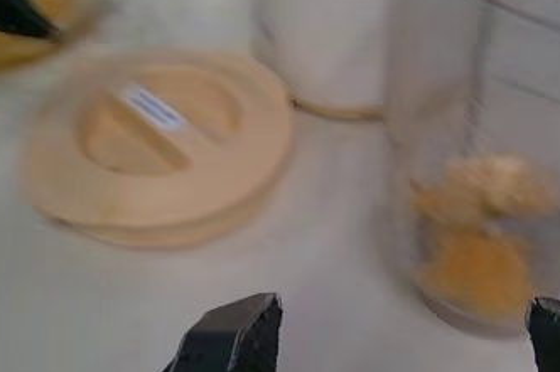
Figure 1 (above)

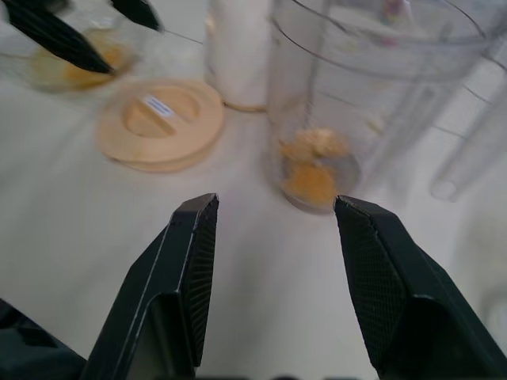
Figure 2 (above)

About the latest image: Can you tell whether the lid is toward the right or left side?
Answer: Left.
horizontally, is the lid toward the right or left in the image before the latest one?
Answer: Left.
